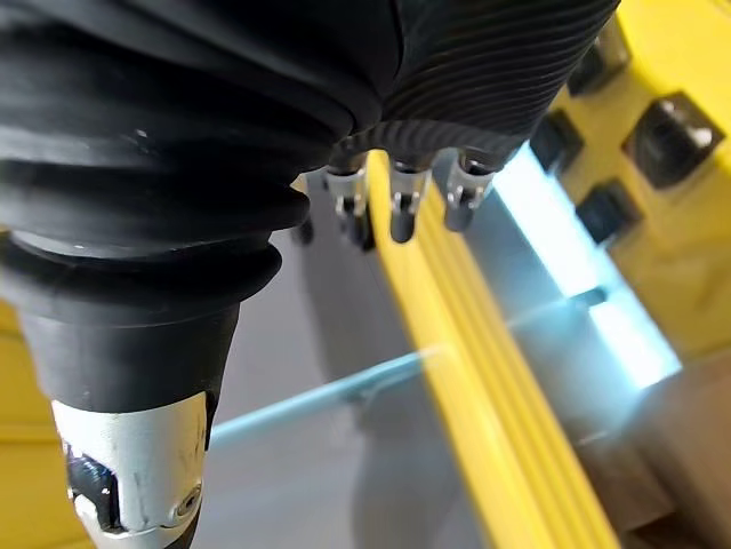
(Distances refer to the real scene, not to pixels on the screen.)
Q: Based on this photo, what's the distance between pixel (219, 370) and pixel (224, 331)?
A: 0.011 metres.
Q: How much is the distance from pixel (578, 181) to pixel (472, 188)?
A: 0.751 metres.
Q: please estimate depth for pixel (712, 174)
A: 0.494 metres.
Q: For this image, determine the depth of pixel (272, 169).
A: 0.060 metres.
Q: Depth reading at pixel (578, 181)?
A: 0.754 metres.
Q: How far away does pixel (219, 370) sit from the point where this was shot?
A: 0.078 metres.
Q: what is distance of pixel (271, 170) to the camera
A: 0.060 metres.
Q: Distance from camera to pixel (472, 188): does it exceed 0.09 metres? Yes or no?
A: Yes.
